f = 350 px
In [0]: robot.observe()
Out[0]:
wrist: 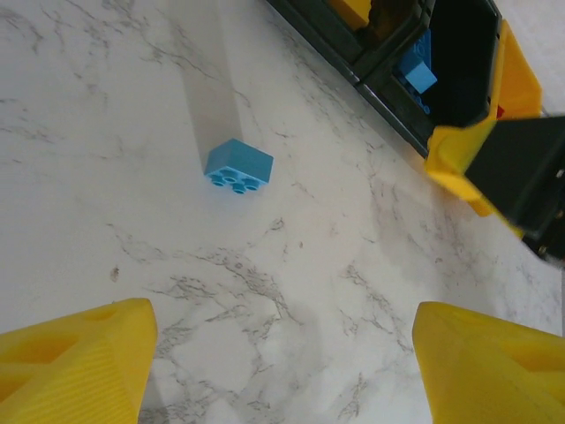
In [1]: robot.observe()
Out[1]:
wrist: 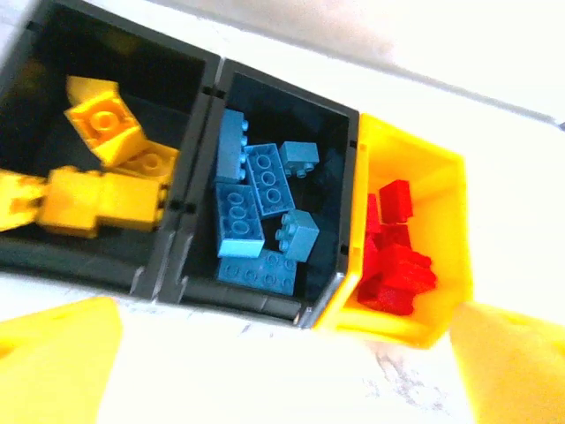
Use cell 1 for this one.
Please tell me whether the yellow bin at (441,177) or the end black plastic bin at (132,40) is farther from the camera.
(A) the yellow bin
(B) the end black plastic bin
(A)
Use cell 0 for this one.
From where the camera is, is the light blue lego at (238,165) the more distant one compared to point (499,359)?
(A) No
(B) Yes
(B)
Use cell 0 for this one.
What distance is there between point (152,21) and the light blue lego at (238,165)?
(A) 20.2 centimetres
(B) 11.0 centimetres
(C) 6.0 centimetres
(B)
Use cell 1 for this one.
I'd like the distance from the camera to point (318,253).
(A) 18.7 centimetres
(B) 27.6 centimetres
(B)
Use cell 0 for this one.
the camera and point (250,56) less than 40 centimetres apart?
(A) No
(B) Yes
(B)
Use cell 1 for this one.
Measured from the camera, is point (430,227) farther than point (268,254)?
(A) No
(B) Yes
(B)
